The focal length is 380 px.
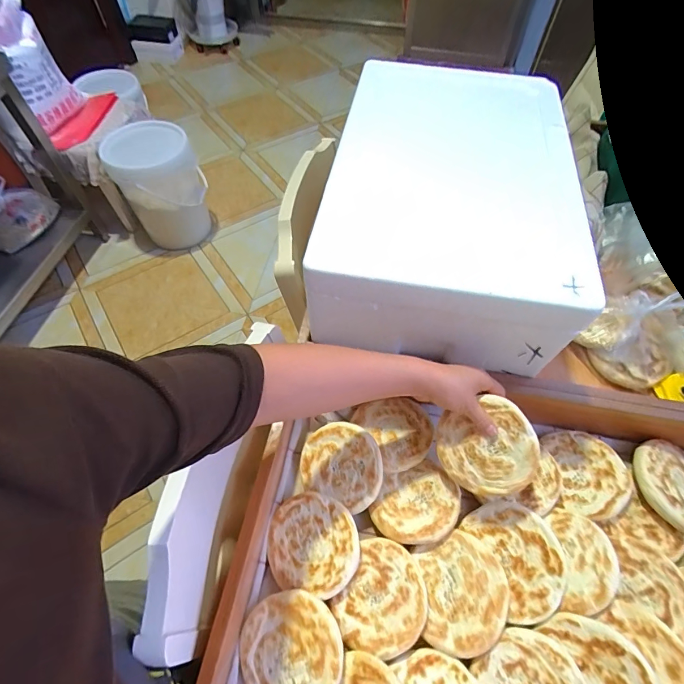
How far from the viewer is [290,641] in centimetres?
42.3

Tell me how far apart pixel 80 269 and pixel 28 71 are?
718 mm

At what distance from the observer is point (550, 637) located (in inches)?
17.06

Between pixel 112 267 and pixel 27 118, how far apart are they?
59.1 centimetres

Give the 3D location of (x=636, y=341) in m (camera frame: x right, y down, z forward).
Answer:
(0.500, -0.001, 0.648)

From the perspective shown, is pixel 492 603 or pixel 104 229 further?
pixel 104 229

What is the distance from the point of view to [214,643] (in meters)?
0.386

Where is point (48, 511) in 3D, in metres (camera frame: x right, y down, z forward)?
(-0.120, 0.069, 0.156)

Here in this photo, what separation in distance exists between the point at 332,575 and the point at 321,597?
25 mm

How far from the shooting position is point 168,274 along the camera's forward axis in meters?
1.715

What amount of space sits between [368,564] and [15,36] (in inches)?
70.62

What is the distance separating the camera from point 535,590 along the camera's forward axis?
0.451m

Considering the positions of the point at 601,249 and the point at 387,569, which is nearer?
the point at 387,569

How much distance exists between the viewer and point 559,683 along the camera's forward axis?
0.403m

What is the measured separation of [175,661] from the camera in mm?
362

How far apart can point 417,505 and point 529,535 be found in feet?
0.457

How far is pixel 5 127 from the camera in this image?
4.304 ft

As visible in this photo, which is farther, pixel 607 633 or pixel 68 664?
pixel 607 633

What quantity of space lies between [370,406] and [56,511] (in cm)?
46.5

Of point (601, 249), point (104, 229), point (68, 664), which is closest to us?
point (68, 664)

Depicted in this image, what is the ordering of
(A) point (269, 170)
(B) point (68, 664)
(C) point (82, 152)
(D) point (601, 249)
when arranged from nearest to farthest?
(B) point (68, 664), (D) point (601, 249), (C) point (82, 152), (A) point (269, 170)

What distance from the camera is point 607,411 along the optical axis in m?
0.538

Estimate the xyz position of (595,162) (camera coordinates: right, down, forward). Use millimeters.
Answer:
(564, -400, 847)
